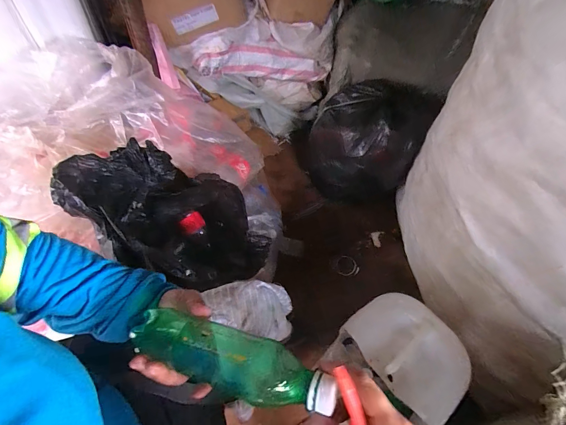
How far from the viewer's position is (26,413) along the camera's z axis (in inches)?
7.78

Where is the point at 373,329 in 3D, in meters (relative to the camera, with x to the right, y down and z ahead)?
(0.187, 0.242, 0.637)

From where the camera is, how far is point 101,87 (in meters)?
0.840

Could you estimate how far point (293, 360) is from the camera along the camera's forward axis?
276 mm

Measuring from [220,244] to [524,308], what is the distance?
0.716m

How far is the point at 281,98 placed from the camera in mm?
1321

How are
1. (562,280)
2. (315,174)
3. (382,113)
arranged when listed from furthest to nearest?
(315,174), (382,113), (562,280)

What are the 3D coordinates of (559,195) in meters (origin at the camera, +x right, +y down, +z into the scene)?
(0.407, -0.025, 0.453)

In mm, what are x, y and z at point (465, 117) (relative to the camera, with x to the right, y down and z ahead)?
(376, -195, 636)

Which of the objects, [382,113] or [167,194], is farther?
[382,113]

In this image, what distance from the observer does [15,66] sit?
2.768 feet

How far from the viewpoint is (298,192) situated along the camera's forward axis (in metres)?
1.256

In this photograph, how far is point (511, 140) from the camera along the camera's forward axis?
51.1 cm

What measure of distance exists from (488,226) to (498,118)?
0.206 meters

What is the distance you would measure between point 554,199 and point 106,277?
62.6 cm

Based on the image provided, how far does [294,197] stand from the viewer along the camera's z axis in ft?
4.104

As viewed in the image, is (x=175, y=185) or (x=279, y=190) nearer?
(x=175, y=185)

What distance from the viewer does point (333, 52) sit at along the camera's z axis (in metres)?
1.196

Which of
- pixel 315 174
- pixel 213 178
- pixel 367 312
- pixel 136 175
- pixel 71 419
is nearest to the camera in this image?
pixel 71 419

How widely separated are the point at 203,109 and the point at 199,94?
0.680ft

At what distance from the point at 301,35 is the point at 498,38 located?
0.777 metres

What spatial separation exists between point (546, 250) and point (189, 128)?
0.876 metres

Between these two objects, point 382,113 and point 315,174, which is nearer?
point 382,113
